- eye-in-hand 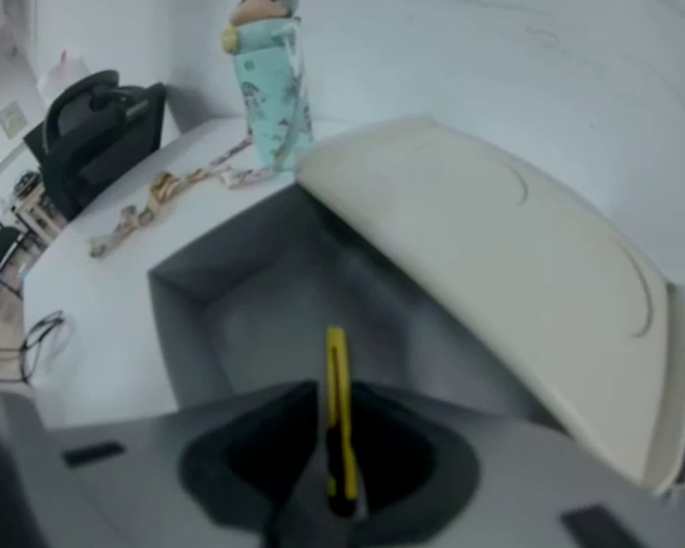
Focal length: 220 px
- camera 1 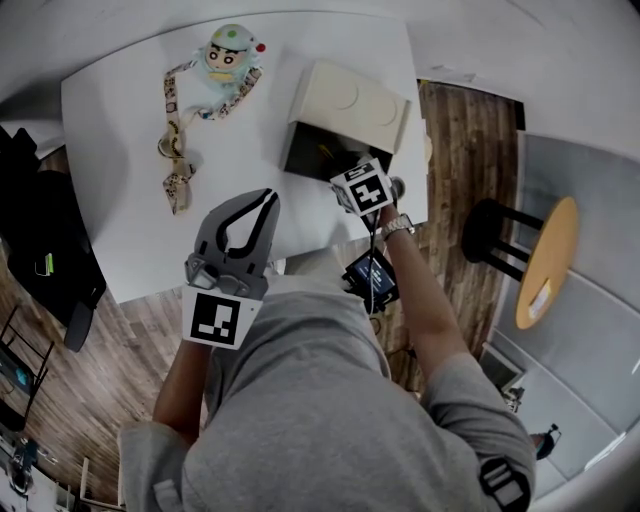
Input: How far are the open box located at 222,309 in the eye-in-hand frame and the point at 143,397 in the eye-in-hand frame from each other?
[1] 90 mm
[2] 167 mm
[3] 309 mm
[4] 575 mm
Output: 1
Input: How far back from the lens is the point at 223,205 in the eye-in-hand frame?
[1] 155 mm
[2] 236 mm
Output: 2
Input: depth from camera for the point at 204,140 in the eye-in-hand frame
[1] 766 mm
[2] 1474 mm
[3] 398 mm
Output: 3
